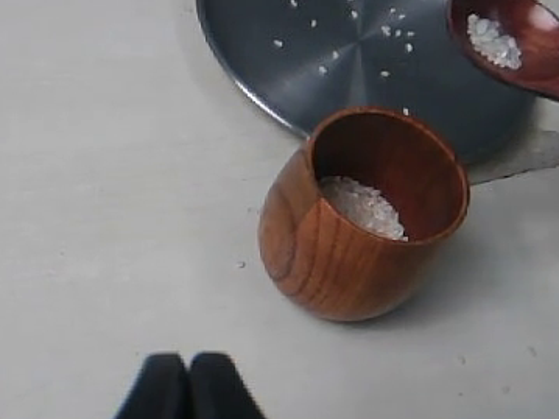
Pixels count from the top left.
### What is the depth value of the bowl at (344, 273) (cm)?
About 29.9cm

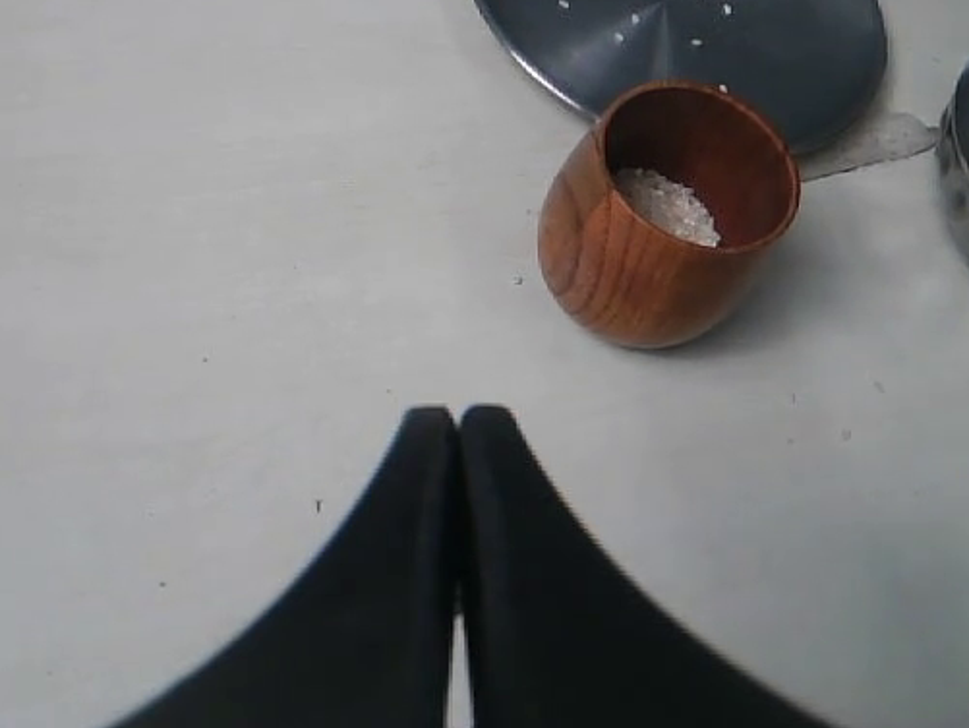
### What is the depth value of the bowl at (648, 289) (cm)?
About 29.7cm

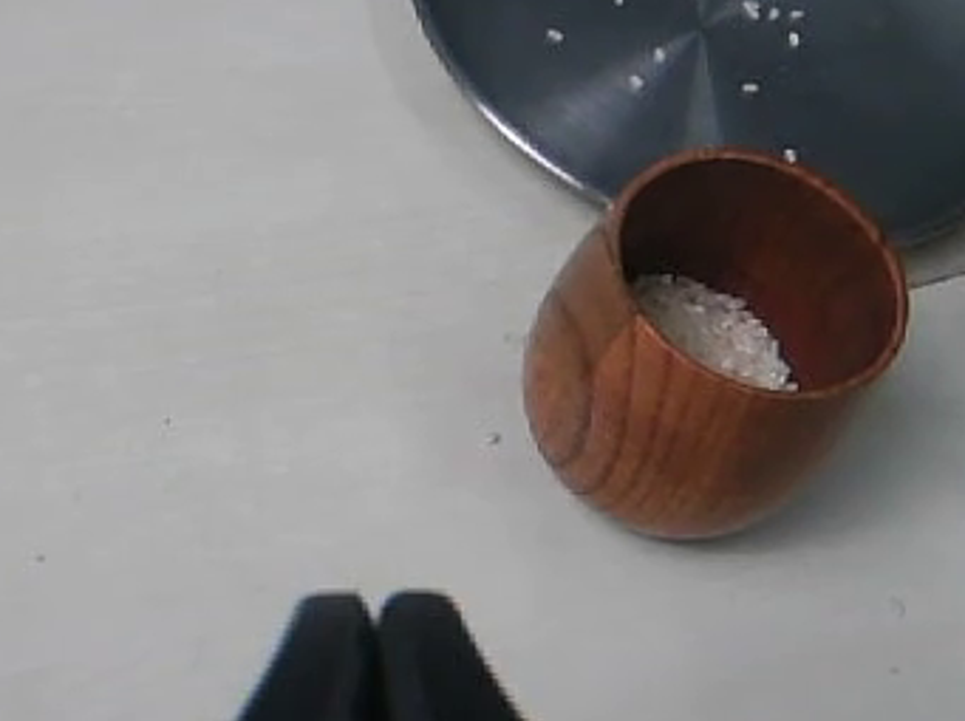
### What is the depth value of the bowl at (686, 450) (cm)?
About 29.9cm

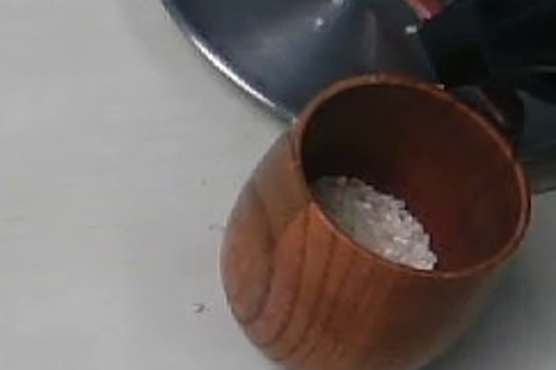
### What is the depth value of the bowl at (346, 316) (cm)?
About 29.9cm

